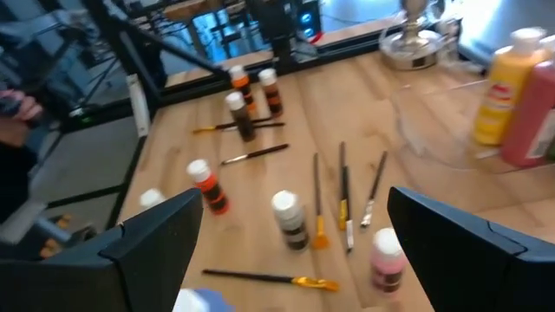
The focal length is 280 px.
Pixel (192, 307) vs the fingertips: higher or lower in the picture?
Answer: Lower.
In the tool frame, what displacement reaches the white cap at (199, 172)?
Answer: 11.7 centimetres left, then 10.6 centimetres down, then 26.3 centimetres forward.
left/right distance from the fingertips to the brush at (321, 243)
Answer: 5.0 centimetres right.
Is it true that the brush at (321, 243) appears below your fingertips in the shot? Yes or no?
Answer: Yes.
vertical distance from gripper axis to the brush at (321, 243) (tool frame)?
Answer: 18.7 centimetres down.
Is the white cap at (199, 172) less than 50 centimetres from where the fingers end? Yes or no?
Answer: Yes.
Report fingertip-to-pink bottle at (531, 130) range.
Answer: 39.1 centimetres.
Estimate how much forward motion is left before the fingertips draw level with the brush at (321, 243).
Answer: 21.3 centimetres.
